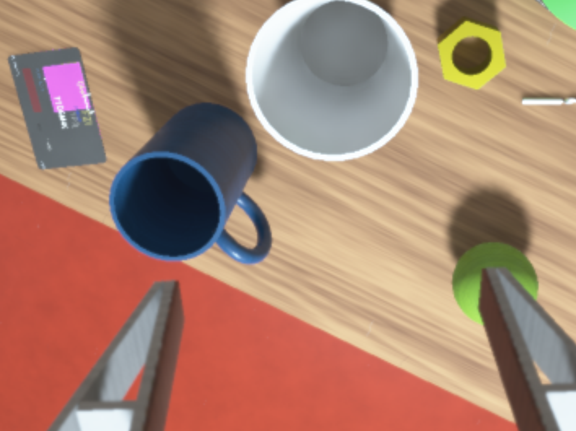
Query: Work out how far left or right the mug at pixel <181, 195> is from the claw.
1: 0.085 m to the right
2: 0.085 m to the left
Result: 2
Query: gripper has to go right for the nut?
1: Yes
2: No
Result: 1
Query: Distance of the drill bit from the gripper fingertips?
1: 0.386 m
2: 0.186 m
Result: 1
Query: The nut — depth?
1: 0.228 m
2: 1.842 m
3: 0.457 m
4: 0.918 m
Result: 3
